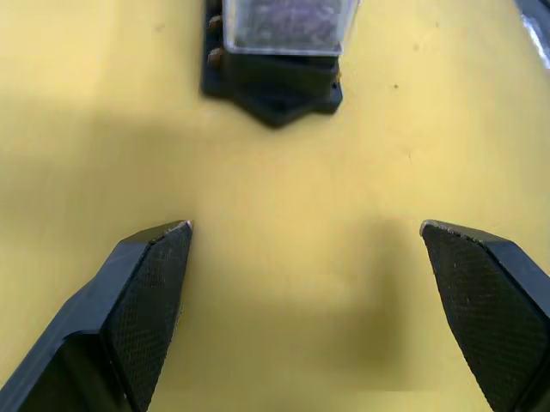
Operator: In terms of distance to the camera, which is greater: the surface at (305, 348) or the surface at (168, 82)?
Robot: the surface at (168, 82)
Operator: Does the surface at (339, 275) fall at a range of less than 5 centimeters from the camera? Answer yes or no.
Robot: no
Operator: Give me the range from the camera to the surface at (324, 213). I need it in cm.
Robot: 10.9 centimeters
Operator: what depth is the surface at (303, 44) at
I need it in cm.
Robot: 10.1 centimeters
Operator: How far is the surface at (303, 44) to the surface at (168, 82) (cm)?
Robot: 4.8 centimeters
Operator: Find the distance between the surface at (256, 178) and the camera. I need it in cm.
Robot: 11.1 centimeters
